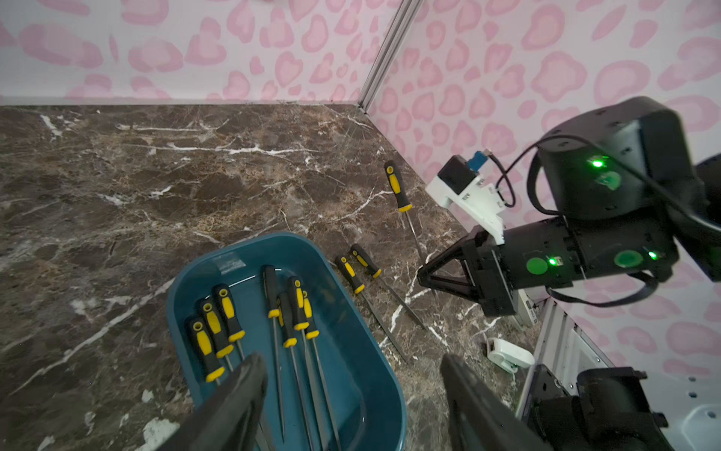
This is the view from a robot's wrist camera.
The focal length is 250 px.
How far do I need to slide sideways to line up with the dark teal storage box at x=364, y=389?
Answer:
0.6 in right or so.
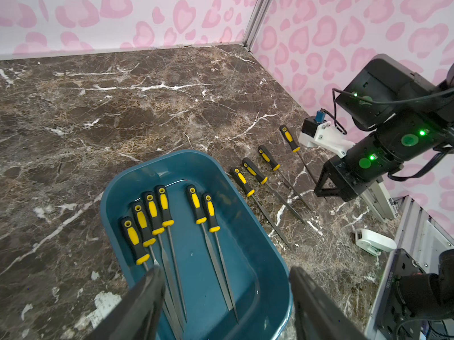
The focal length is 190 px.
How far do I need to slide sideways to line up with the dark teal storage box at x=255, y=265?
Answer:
1.8 in right or so.
